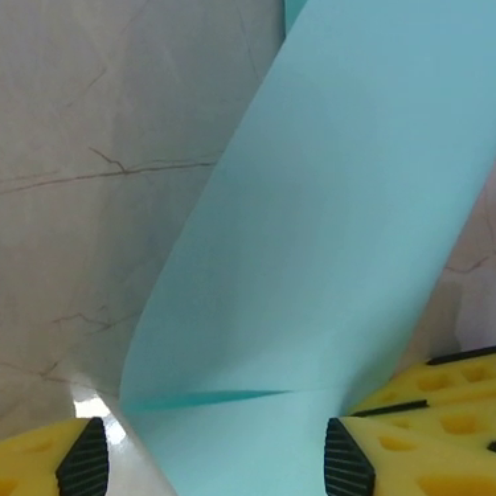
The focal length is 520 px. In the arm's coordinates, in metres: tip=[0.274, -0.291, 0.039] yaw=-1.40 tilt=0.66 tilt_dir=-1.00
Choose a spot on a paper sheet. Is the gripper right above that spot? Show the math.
Paper sheet: pixel (351, 233)
Where the gripper would land: (160, 400)
Gap right in the picture ~ 0.050 m
Gap up in the picture ~ 0.030 m
Picture right, in the arm's axes = (cos(yaw), sin(yaw)) = (cos(-1.40), sin(-1.40)) = (0.170, -0.985)
Picture up, in the arm's axes = (-sin(yaw), cos(yaw)) = (0.985, 0.170)
Move = gap right * picture right + gap up * picture up = 0.050 * (0.170, -0.985) + 0.030 * (0.985, 0.170) = (0.038, -0.044) m
Target = tip + move = (0.274, -0.291) + (0.038, -0.044) = (0.312, -0.335) m
Length of the move = sqrt(0.038**2 + (-0.044)**2) = 0.058 m
Lined up (within 0.02 m)? 0.058 >= 0.02, so no
